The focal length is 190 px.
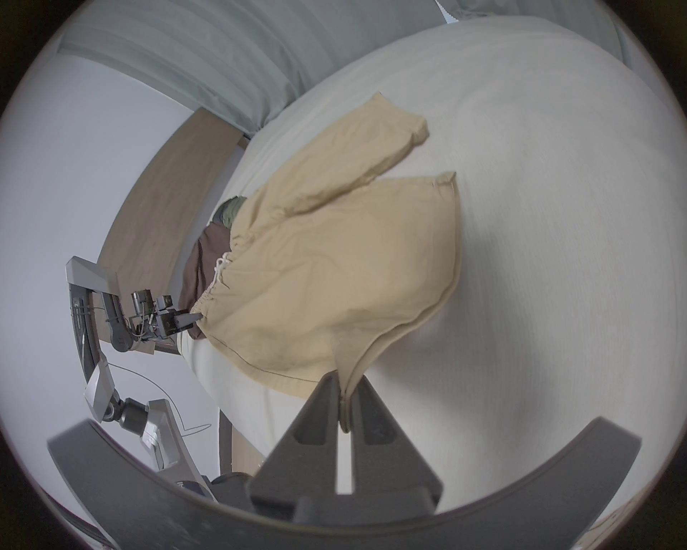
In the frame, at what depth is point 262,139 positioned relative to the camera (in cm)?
83.6

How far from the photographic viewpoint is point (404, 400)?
12.5 cm

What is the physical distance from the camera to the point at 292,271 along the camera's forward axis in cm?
23.5

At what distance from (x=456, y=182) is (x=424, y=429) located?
0.215 meters

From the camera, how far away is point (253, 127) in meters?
1.019

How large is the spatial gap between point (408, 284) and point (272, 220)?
25.4cm

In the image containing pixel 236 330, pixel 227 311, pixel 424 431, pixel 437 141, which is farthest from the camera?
pixel 227 311

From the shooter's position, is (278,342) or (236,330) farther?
(236,330)

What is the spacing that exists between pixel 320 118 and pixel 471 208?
0.520m

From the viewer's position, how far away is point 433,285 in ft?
0.450

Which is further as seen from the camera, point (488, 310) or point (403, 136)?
point (403, 136)

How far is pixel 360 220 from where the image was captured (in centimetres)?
20.8

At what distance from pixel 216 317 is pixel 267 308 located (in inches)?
6.82

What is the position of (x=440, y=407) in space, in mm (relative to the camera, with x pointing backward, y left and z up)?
(-108, -71, -96)

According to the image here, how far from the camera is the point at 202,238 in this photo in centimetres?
51.7

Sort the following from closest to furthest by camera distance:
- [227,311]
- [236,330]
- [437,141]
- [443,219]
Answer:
[443,219] < [437,141] < [236,330] < [227,311]

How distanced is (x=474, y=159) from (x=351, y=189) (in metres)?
0.148

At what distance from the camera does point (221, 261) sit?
15.24 inches

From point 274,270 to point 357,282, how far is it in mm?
139

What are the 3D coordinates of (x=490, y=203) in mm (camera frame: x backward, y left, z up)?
(-127, -127, 62)

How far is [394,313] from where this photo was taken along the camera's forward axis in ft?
0.466

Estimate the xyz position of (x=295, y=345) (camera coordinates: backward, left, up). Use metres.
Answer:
(-0.193, 0.052, -0.077)

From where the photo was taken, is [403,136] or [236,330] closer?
[403,136]
